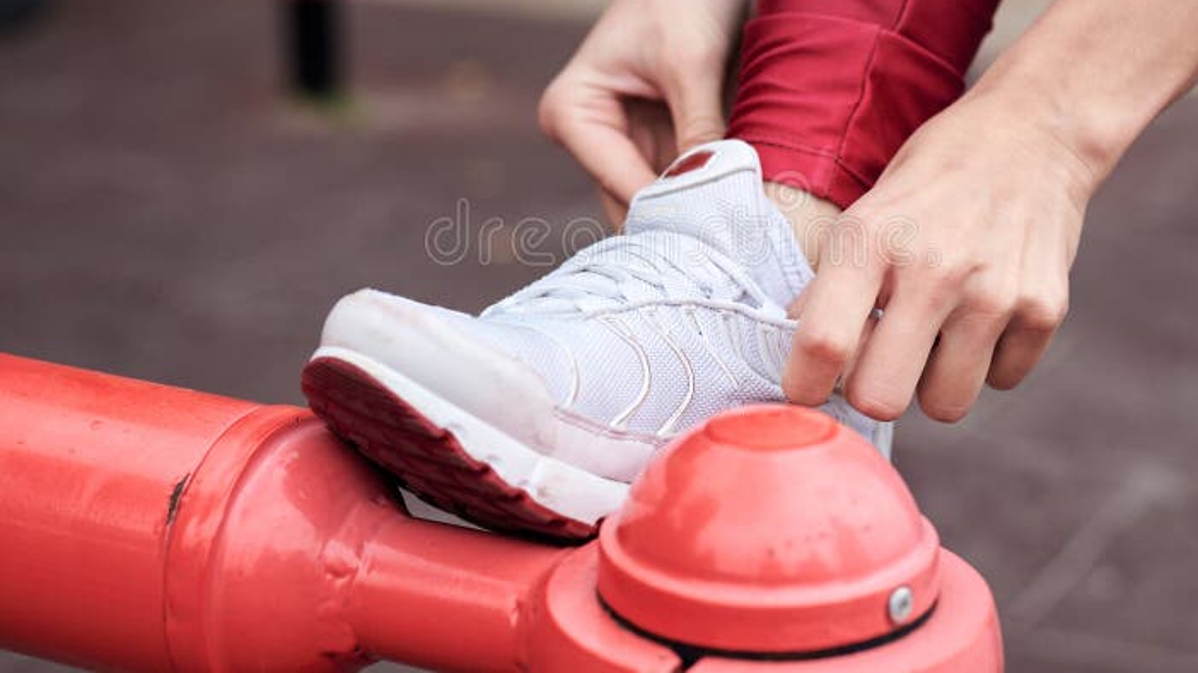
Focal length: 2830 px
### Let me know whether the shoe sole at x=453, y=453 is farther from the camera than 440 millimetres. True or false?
true

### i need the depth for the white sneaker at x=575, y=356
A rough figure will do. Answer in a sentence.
The estimated depth of the white sneaker at x=575, y=356 from the camera is 897 millimetres.

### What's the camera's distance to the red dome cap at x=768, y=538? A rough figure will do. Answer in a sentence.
The range from the camera to the red dome cap at x=768, y=538 is 731 millimetres.

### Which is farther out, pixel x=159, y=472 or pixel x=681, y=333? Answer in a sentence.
Between pixel x=159, y=472 and pixel x=681, y=333, the object deeper in the scene is pixel x=681, y=333.

